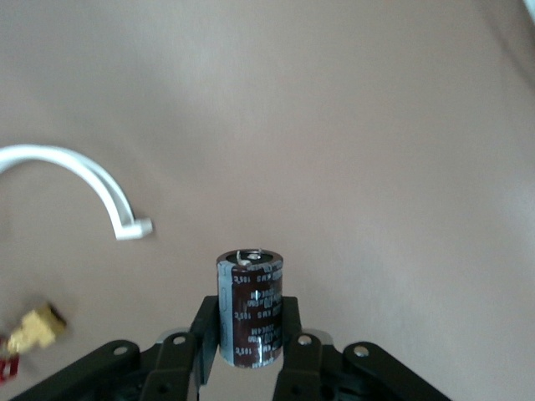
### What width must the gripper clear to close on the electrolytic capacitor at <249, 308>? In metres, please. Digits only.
0.03

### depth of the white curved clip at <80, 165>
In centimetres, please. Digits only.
29

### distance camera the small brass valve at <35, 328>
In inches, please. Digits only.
12

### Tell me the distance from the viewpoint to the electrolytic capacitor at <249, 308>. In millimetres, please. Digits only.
136

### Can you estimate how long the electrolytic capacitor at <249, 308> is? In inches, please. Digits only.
2

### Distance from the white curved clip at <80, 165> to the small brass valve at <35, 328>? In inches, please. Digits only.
6

